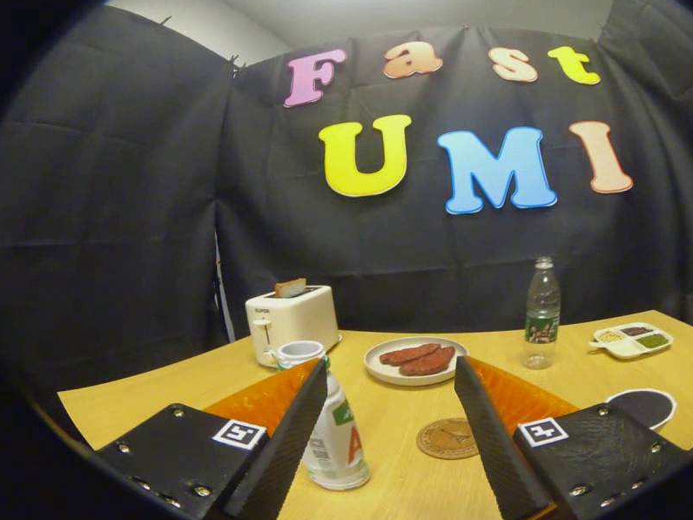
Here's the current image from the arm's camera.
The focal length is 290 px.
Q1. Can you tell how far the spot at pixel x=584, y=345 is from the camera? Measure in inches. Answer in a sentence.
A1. I'd estimate 15.1 inches.

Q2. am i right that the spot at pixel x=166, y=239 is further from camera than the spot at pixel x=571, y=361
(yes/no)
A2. Yes.

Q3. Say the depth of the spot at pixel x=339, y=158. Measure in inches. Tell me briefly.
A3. Around 34.0 inches.

